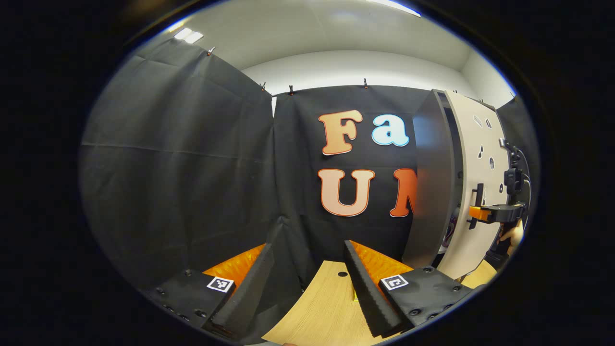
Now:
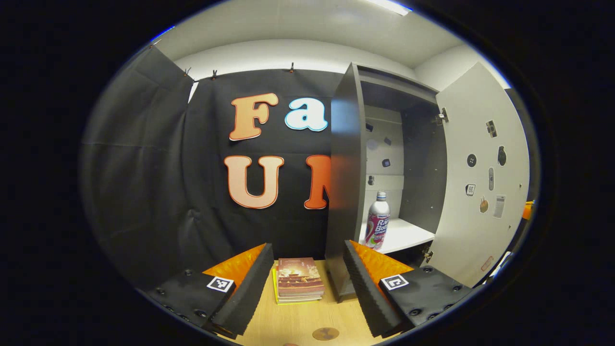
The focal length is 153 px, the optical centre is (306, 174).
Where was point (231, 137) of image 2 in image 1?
[325, 152]
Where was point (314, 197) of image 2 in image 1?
[399, 206]
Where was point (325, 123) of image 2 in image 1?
[406, 138]
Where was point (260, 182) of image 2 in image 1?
[352, 193]
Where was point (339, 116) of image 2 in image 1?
[423, 133]
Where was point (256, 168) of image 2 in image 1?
[349, 181]
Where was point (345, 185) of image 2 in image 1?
[432, 196]
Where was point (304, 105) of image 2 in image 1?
[387, 122]
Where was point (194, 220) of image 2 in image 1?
[283, 226]
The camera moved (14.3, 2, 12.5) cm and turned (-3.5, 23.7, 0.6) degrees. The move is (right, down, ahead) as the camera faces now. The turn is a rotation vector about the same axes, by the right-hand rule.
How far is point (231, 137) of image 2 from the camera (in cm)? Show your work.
Same point in image 1: (325, 152)
Lens distortion: too large to triangulate
Estimated depth: about 77.2 cm
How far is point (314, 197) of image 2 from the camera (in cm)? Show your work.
Same point in image 1: (399, 206)
Lens distortion: too large to triangulate
Estimated depth: about 79.9 cm
